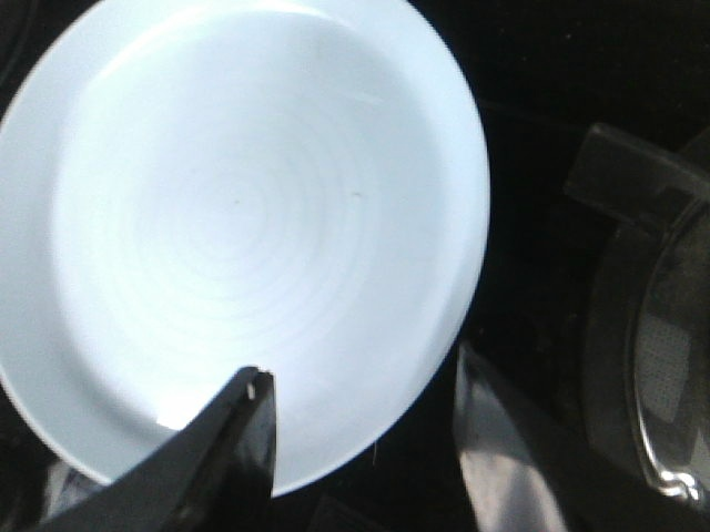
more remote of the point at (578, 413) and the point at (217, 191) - the point at (217, 191)
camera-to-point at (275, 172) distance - 8 inches
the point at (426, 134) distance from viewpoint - 7 inches
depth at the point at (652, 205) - 6 inches
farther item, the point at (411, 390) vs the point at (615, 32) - the point at (615, 32)
